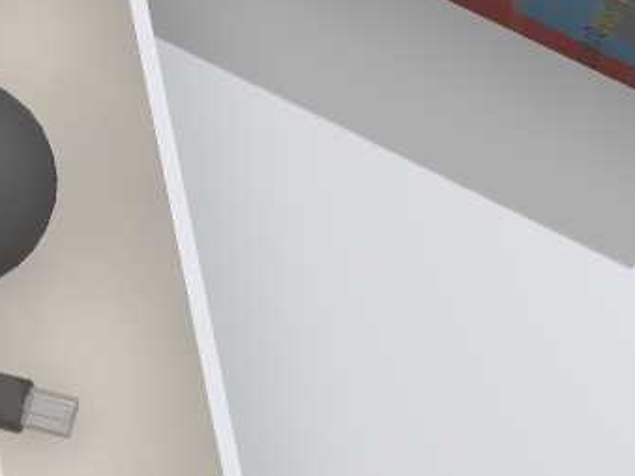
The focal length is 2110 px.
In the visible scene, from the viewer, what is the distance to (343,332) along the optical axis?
2.185 ft

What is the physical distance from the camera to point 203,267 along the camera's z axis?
674 millimetres

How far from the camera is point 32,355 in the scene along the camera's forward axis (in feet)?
2.19

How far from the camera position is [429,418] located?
65.6 cm

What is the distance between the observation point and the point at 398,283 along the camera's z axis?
67.2 centimetres

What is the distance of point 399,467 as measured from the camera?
651 millimetres

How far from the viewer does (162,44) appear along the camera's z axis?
701 millimetres

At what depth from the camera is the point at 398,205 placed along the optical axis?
681 mm
